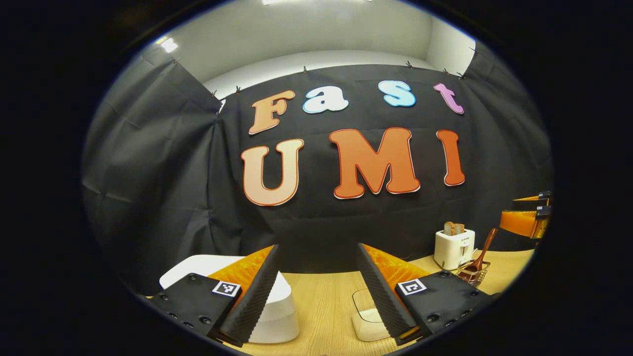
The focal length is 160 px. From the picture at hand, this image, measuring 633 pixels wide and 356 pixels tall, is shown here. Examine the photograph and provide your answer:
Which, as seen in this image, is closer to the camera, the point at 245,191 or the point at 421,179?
the point at 421,179

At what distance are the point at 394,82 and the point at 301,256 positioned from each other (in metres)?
1.13

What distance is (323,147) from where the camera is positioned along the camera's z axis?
0.65 meters

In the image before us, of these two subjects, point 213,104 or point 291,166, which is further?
point 213,104

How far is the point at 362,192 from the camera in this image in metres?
0.58

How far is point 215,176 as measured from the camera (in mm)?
776

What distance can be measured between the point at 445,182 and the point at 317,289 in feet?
2.35

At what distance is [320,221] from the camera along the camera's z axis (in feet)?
2.02

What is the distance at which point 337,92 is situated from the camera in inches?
27.81

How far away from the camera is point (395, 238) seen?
564mm

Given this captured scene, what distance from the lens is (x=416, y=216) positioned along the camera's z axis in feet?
1.79

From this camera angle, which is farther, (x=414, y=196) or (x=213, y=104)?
(x=213, y=104)

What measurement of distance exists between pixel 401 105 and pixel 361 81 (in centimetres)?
27.6

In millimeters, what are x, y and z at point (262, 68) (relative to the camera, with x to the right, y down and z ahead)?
(-446, -1071, 944)

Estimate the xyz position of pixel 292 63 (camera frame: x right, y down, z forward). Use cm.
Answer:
(-19.4, -107.7, 91.9)

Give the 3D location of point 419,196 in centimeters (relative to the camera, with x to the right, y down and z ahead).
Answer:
(42.2, 6.8, 54.5)

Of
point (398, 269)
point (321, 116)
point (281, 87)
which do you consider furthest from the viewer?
point (281, 87)

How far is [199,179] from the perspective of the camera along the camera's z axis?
0.70m

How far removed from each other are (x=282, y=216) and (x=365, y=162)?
421 millimetres

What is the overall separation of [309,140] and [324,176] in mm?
197

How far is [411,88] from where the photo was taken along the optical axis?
612 mm

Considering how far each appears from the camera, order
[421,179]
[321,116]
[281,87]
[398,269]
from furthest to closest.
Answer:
1. [281,87]
2. [321,116]
3. [421,179]
4. [398,269]

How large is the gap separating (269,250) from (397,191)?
567 mm
